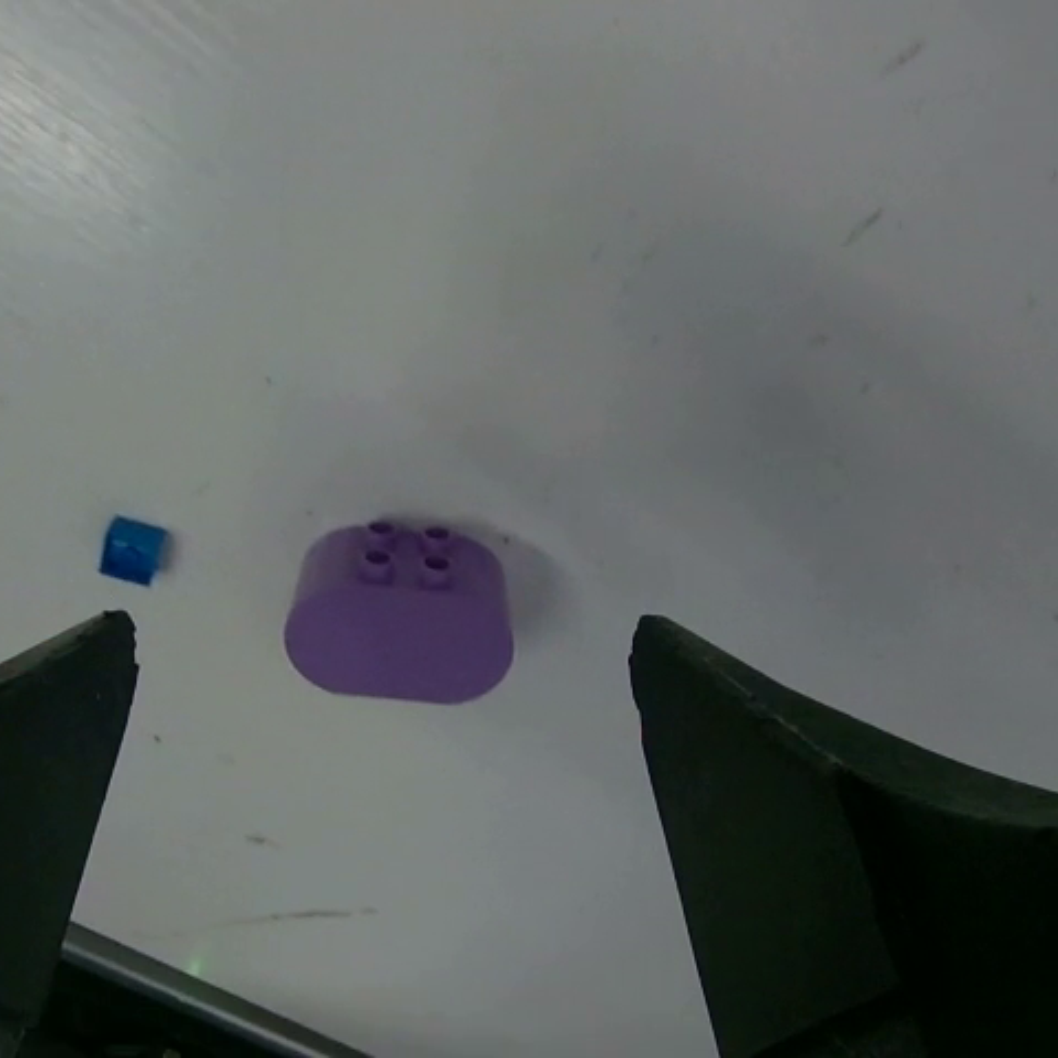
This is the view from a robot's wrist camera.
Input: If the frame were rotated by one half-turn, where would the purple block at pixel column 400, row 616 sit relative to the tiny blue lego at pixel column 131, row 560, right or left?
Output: left
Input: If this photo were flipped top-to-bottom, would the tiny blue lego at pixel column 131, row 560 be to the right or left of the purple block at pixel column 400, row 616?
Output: left
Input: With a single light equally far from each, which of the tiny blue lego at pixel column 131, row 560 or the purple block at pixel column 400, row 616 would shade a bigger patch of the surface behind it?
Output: the purple block
